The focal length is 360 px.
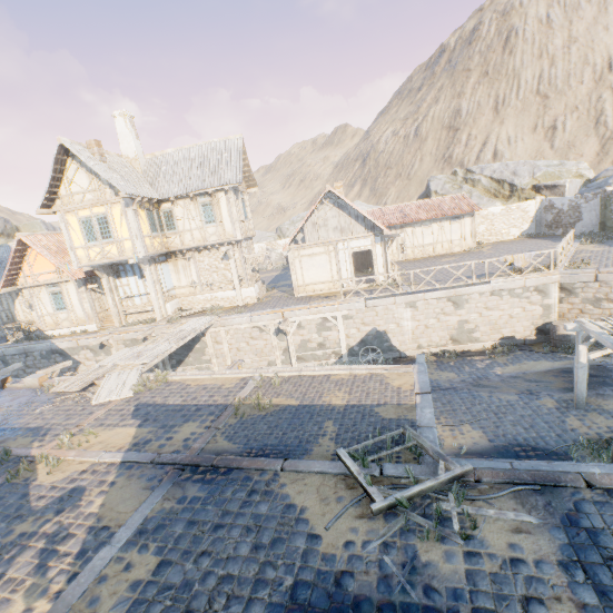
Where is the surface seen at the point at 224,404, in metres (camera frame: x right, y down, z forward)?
(-2.20, 2.61, 9.32)

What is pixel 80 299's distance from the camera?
70.6ft

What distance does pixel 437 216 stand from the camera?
2830 cm

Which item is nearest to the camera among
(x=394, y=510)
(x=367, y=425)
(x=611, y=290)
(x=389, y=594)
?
(x=389, y=594)

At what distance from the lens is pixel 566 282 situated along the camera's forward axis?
56.0ft

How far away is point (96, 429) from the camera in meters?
8.99

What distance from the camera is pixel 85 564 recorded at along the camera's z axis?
16.4 feet

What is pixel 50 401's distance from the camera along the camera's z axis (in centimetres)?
1145

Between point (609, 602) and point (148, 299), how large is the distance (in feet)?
72.5

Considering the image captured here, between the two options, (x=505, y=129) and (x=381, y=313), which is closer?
(x=381, y=313)

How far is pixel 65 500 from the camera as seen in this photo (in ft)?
21.2

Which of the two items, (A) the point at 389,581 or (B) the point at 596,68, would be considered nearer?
(A) the point at 389,581

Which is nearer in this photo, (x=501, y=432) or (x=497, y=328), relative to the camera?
(x=501, y=432)

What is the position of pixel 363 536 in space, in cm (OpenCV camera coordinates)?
(77, 316, 482)

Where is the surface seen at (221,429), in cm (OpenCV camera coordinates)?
(-197, 288, 813)

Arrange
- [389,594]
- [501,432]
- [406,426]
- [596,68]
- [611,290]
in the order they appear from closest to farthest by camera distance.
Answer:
[389,594], [406,426], [501,432], [611,290], [596,68]

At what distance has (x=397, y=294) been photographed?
1851 centimetres

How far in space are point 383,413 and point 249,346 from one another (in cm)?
1247

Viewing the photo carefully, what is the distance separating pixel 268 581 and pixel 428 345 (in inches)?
621

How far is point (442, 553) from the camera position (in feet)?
14.6

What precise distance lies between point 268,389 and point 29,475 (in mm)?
5662

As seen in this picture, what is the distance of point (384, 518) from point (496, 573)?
1.44m

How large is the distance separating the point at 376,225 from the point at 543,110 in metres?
52.7
